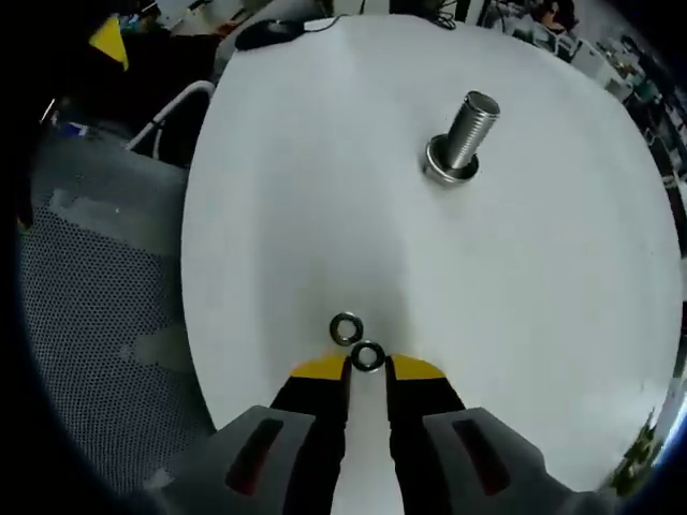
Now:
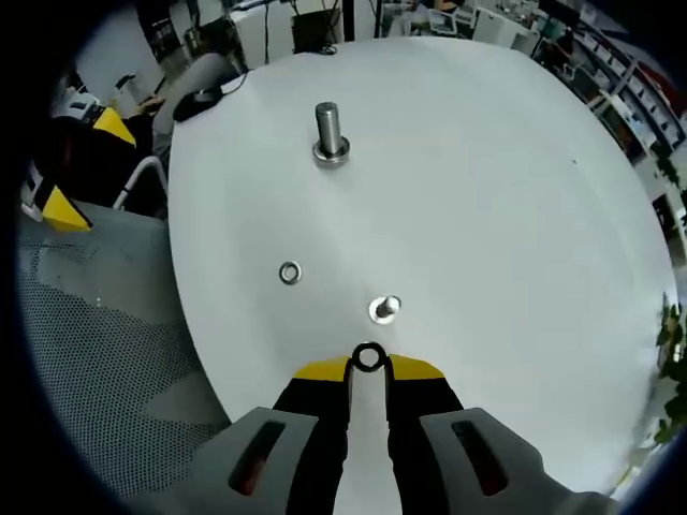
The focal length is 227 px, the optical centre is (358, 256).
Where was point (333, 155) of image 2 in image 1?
[451, 169]
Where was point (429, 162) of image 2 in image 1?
[549, 226]
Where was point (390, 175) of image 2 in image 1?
[509, 228]
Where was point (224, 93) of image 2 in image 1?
[306, 31]
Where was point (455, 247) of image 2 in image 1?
[539, 347]
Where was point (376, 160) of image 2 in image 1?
[497, 198]
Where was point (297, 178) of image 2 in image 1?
[389, 183]
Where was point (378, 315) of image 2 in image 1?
hidden
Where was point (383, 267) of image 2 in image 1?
[464, 357]
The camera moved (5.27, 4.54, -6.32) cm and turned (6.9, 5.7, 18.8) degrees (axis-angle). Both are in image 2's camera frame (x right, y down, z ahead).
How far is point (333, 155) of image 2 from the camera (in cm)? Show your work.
Same point in image 1: (451, 169)
Lens distortion: too large to triangulate
Estimated depth ≈ 20.1 cm
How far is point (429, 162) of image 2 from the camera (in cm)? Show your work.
Same point in image 1: (549, 226)
Lens distortion: too large to triangulate
Estimated depth ≈ 21.7 cm
